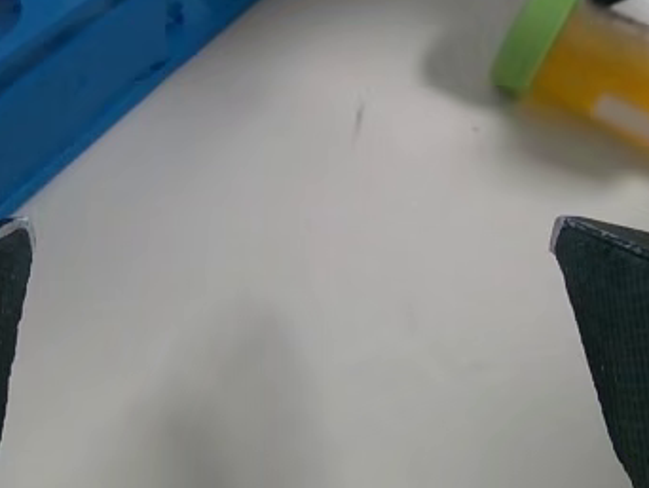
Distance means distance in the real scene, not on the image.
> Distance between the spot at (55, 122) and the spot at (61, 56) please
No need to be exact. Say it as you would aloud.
Two centimetres
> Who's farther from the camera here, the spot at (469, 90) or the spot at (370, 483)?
The spot at (469, 90)
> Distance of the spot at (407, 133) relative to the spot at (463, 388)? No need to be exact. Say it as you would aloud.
Eight centimetres
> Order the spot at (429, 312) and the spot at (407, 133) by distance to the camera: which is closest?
The spot at (429, 312)
